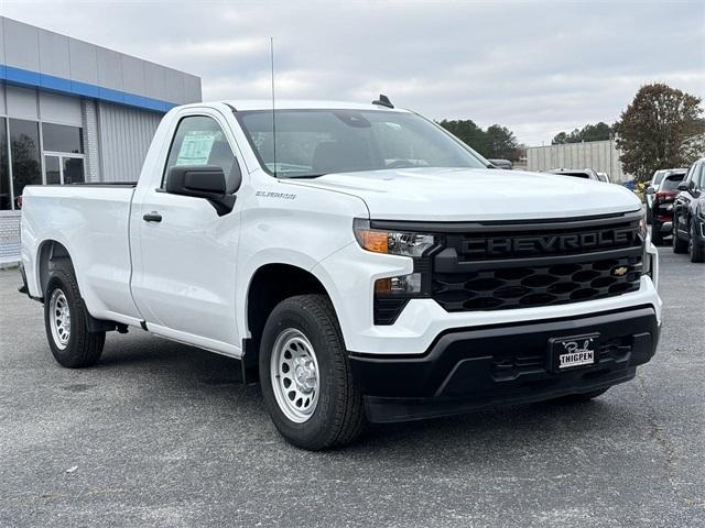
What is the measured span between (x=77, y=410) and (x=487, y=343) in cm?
304

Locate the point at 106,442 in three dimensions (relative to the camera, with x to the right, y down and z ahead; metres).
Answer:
(-1.42, 1.03, 5.05)

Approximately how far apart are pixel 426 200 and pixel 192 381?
3.14 metres

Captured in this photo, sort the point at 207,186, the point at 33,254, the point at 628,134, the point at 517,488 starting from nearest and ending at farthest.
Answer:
1. the point at 517,488
2. the point at 207,186
3. the point at 33,254
4. the point at 628,134

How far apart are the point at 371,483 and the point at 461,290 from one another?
103 centimetres

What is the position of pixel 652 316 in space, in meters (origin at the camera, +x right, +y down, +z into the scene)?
(1.63, 0.28, 4.75)

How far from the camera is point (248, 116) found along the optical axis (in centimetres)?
560

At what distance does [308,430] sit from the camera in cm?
464

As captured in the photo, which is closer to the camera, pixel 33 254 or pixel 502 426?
pixel 502 426

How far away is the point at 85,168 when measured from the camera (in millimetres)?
24562

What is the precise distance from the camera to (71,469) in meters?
4.59

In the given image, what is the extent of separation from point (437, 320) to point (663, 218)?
16.1 m

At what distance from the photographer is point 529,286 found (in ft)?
14.3

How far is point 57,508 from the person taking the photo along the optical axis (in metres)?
4.04

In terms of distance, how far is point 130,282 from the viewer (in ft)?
20.4

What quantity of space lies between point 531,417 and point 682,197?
37.6ft

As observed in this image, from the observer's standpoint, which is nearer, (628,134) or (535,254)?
(535,254)

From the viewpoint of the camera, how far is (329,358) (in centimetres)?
444

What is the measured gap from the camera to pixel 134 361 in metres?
7.54

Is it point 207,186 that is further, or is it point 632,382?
point 632,382

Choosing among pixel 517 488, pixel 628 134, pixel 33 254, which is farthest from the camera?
pixel 628 134

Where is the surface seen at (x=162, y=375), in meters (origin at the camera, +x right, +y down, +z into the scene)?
(-1.50, 0.88, 6.93)

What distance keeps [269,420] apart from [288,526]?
5.68 feet
